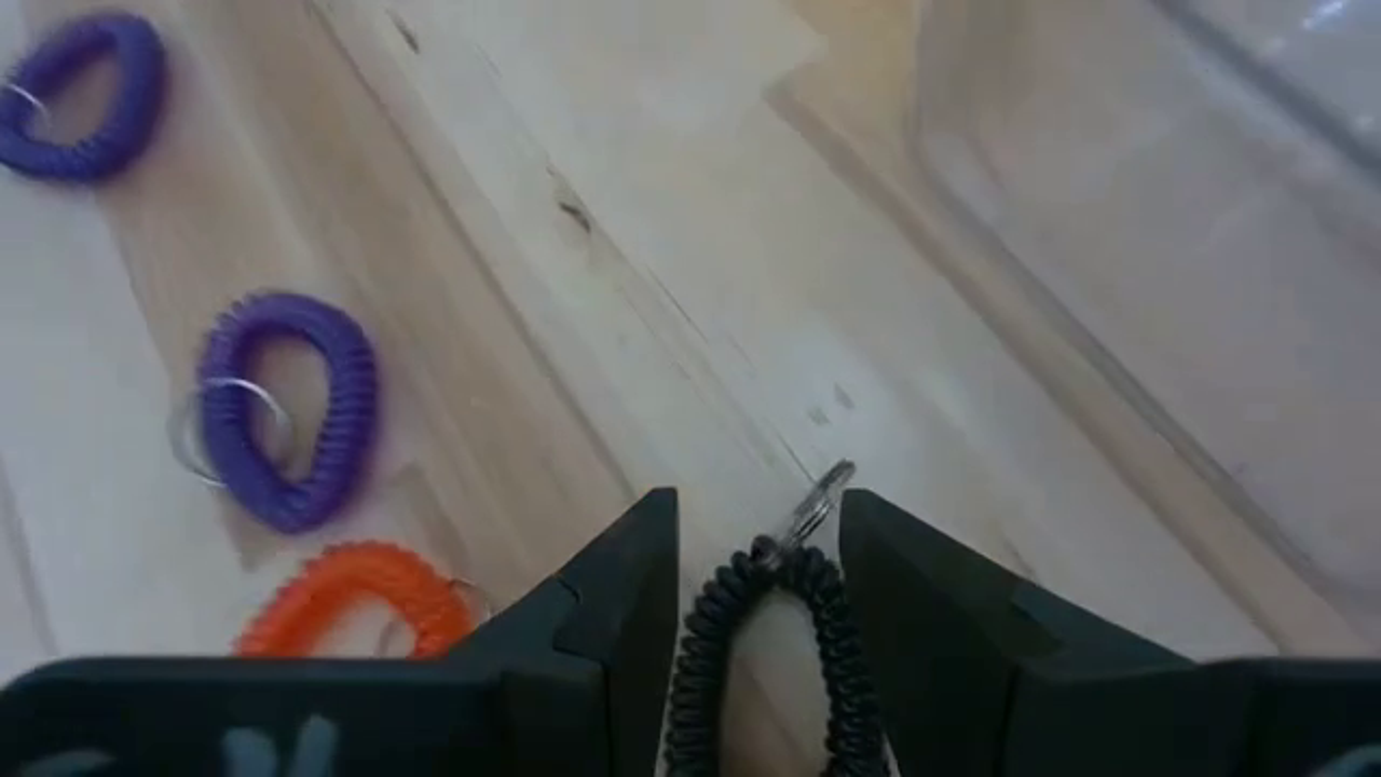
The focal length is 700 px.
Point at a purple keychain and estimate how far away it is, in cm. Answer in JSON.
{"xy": [294, 506], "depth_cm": 14.2}
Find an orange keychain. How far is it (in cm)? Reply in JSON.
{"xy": [361, 570], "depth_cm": 13.7}
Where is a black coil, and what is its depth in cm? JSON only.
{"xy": [799, 570], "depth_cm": 12.7}
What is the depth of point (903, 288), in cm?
14.2
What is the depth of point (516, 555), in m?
0.14
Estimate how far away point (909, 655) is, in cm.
8.0
